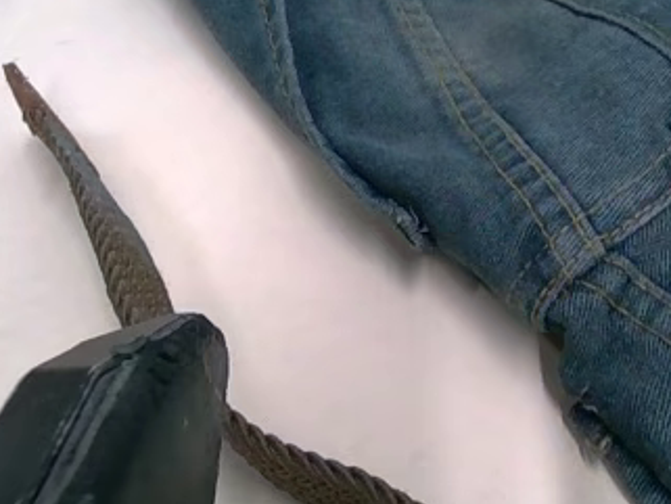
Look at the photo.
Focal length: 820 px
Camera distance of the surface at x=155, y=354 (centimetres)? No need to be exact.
roughly 8 cm

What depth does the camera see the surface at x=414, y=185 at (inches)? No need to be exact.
roughly 8 in

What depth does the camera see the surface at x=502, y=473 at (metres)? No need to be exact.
roughly 0.16 m

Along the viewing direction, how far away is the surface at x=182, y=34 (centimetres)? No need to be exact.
roughly 27 cm

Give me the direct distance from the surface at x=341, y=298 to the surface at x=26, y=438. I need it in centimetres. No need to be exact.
roughly 13 cm

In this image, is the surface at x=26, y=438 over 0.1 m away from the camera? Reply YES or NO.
NO

